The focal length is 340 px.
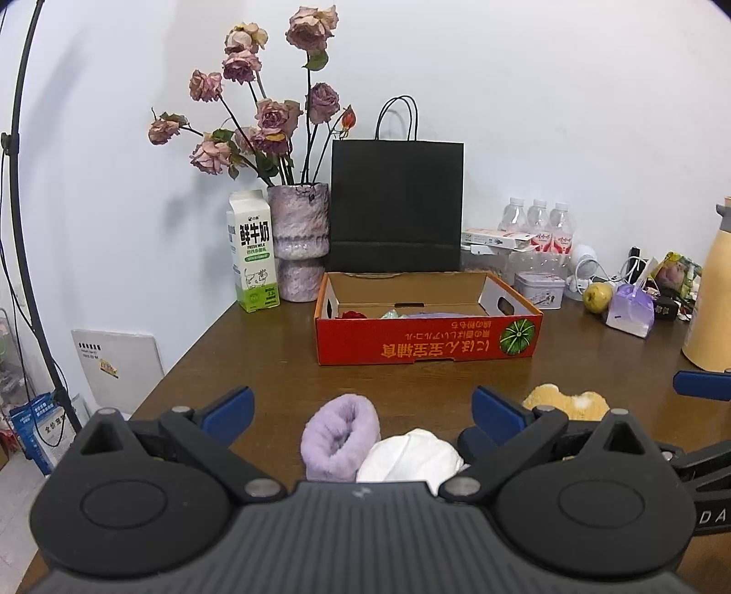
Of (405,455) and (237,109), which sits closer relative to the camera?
(405,455)

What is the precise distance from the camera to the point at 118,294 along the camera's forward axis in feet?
2.739

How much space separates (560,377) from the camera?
0.421m

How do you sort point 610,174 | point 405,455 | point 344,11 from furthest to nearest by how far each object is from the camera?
1. point 610,174
2. point 344,11
3. point 405,455

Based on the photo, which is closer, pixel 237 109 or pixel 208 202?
pixel 237 109

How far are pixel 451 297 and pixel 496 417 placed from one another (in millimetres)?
578

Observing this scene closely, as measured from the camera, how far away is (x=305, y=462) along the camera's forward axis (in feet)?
0.806

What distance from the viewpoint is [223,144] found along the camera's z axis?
0.506 meters

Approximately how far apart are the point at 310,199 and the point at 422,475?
522 millimetres

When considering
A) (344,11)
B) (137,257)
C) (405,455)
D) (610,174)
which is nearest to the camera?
(405,455)

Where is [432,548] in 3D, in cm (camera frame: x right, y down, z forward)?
(1.1, 3.9, 4.3)

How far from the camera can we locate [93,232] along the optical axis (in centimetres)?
76.8

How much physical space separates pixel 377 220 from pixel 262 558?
2.074 feet

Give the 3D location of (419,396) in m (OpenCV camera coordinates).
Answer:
(0.068, 0.111, 0.399)

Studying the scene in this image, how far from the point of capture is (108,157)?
2.269ft

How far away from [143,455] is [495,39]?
0.909 m

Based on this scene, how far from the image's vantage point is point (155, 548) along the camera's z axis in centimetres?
3.6

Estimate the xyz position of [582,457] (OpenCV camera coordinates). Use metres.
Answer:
(0.051, 0.035, 0.062)

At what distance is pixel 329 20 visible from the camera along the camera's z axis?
0.360 meters

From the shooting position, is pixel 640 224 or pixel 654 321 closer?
pixel 654 321

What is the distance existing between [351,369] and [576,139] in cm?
75.5

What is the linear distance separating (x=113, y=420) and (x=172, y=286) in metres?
0.875

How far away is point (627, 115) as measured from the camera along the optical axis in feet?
1.964
